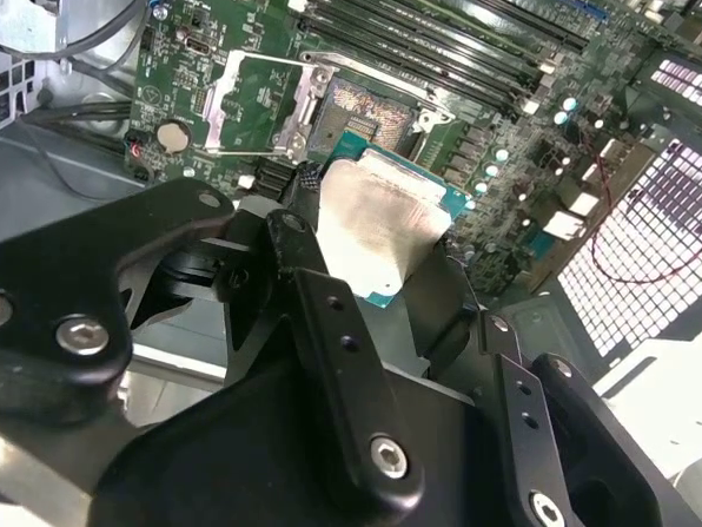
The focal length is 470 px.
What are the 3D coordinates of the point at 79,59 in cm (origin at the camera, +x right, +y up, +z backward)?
(-17.5, 13.1, -29.1)

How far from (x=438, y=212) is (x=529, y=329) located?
0.20m

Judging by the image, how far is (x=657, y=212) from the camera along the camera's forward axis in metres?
0.27

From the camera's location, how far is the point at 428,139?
12.12 inches

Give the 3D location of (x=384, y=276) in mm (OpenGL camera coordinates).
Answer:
(11, -4, -152)

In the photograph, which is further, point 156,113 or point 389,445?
point 156,113

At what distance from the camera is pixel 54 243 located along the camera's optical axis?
0.232 feet

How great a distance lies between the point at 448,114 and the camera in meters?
0.30

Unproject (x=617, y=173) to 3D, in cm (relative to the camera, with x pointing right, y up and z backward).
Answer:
(17.2, 5.8, -30.1)

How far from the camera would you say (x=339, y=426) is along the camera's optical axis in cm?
6.3

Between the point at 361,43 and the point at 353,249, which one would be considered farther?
the point at 361,43

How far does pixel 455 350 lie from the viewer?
0.380 feet

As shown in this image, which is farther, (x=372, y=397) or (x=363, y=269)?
(x=363, y=269)

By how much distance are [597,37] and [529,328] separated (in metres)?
0.18

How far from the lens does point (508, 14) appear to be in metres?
0.26

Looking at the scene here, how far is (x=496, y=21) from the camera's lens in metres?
0.26

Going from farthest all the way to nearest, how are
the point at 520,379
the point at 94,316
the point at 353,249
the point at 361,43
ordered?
the point at 361,43 > the point at 353,249 > the point at 520,379 > the point at 94,316

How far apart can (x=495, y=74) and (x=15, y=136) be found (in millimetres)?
313

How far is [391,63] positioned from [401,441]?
25.8cm

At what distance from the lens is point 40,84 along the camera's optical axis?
29.7 cm

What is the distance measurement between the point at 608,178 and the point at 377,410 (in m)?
0.30

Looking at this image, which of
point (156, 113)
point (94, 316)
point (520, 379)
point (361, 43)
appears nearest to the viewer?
point (94, 316)

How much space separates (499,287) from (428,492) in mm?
334
